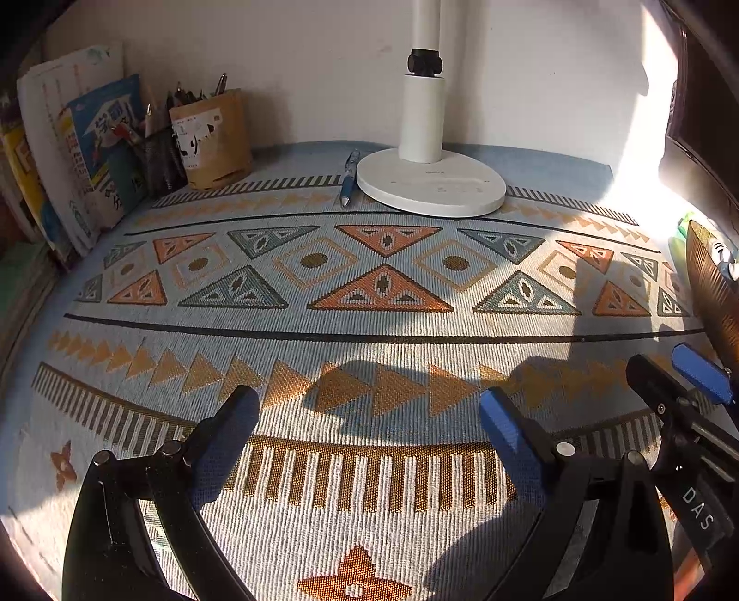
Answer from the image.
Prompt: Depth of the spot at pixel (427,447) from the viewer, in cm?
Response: approx. 11.2 centimetres

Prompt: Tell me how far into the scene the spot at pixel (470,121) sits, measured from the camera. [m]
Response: approx. 0.296 metres

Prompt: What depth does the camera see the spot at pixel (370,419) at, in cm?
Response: approx. 12.3 centimetres

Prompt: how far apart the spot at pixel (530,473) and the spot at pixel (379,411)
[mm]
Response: approx. 75 millimetres

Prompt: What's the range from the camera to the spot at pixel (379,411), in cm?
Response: approx. 12.5 centimetres

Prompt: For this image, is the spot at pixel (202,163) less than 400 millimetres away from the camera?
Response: yes

